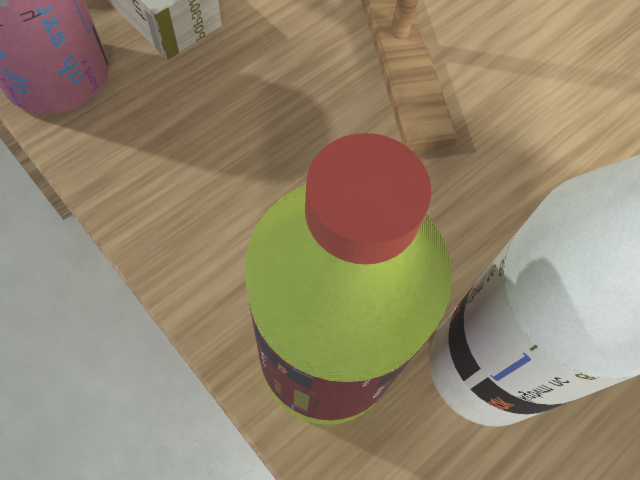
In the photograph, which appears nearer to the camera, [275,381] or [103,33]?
[275,381]

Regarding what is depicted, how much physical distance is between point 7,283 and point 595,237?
133.1 centimetres

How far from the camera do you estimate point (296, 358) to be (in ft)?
0.596

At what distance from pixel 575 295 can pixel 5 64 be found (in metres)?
0.290

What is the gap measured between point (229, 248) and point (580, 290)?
20.0 centimetres

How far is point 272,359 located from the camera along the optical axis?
0.210 m

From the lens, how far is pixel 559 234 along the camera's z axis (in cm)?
16.6

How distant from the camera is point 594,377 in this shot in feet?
0.611

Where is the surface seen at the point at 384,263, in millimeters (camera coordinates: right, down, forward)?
(17, 6, 156)

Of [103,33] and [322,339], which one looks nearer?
[322,339]

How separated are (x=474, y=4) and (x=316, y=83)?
127 mm

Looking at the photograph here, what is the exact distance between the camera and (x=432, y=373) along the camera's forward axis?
0.971ft

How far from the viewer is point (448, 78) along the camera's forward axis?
376 millimetres

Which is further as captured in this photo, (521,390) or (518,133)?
(518,133)

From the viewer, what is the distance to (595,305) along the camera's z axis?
0.521 feet

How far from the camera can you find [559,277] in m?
0.165

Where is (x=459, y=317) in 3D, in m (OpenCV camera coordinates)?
(0.058, 0.032, 0.251)

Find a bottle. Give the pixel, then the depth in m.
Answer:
(345, 289), 0.160 m
